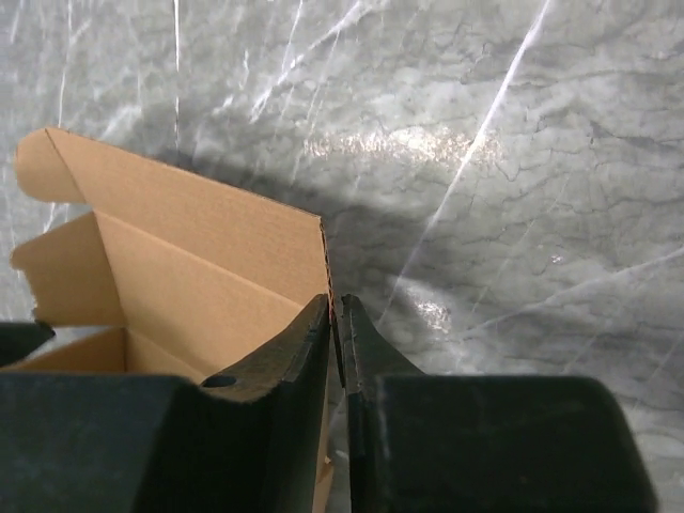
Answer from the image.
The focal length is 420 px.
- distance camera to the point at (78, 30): 0.284 meters.
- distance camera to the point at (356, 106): 0.190 meters.
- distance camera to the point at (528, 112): 0.156 meters.
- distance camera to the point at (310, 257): 0.168 meters.
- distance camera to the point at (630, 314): 0.148 meters.
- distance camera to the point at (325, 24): 0.193 meters.
